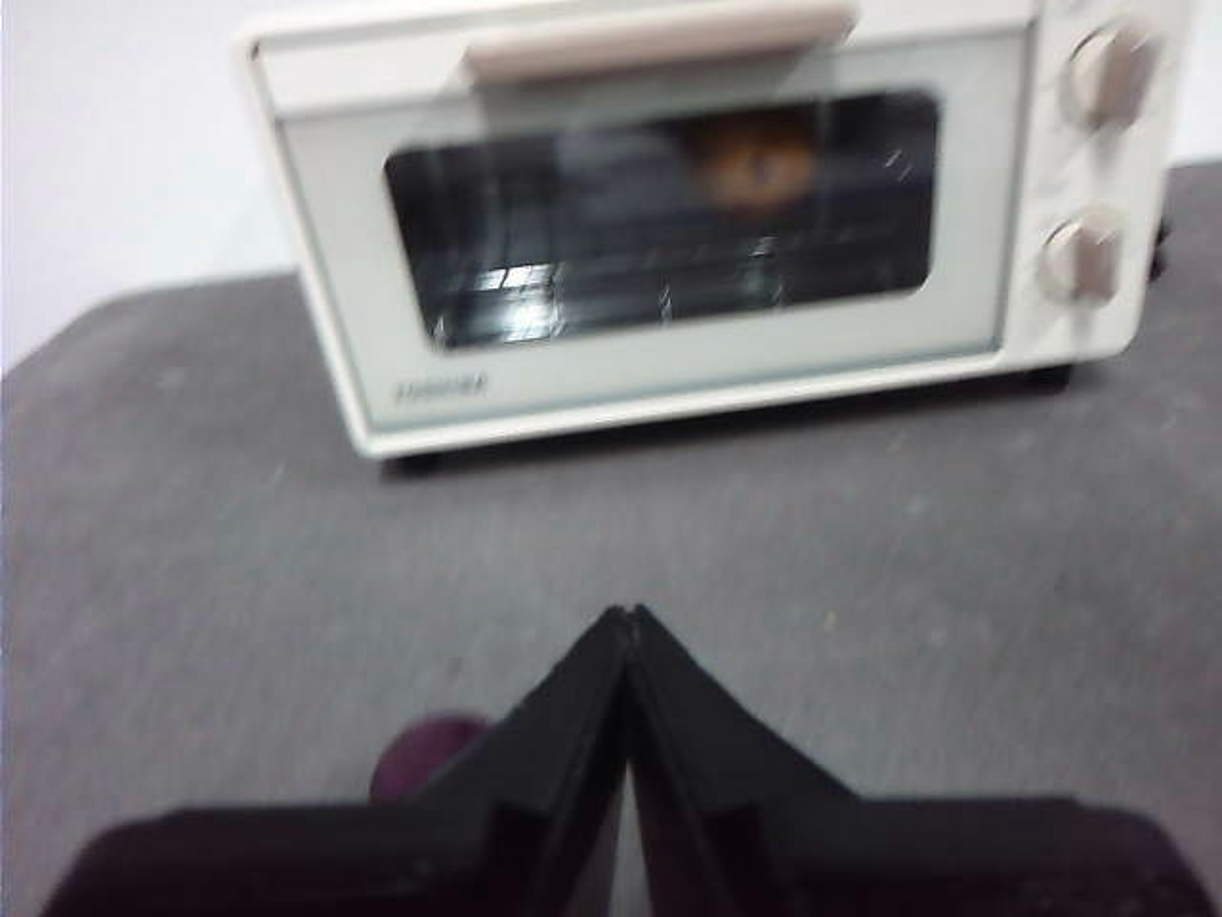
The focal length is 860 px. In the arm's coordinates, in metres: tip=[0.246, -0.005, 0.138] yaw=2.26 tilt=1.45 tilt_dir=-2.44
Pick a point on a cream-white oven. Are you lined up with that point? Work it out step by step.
Cream-white oven: at (579, 214)
Spot straight below the gripper: below the picture
Gap right in the picture ≈ -0.019 m
Gap up in the picture ≈ 0.266 m
Picture right, in the arm's axes = (cos(yaw), sin(yaw)) = (cos(2.26), sin(2.26)) = (-0.636, 0.772)
Picture up, in the arm's axes = (-sin(yaw), cos(yaw)) = (-0.772, -0.636)
Move = gap right × picture right + gap up × picture up = -0.019 × (-0.636, 0.772) + 0.266 × (-0.772, -0.636) = (-0.193, -0.184) m
Goal = tip + move = (0.246, -0.005) + (-0.193, -0.184) = (0.053, -0.189) m
Distance to move = √((-0.193)² + (-0.184)²) = 0.267 m
Lined up (within 0.02 m)? 0.267 ≥ 0.02, so no
